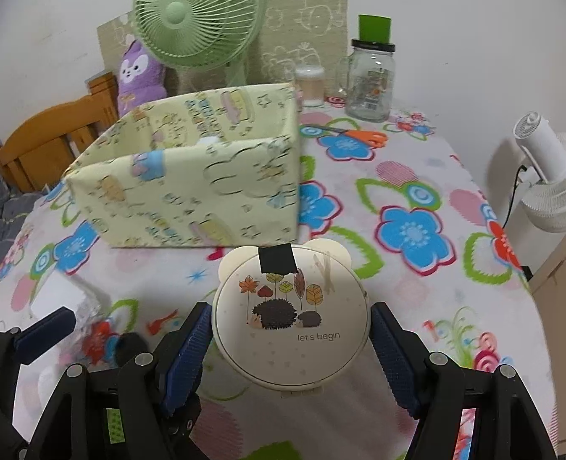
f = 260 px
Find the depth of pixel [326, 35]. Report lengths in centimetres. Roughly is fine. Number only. 42
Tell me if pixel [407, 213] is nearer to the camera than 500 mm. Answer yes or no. yes
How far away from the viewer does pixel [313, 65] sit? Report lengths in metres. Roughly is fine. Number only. 0.43
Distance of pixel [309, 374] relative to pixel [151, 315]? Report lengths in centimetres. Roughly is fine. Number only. 14
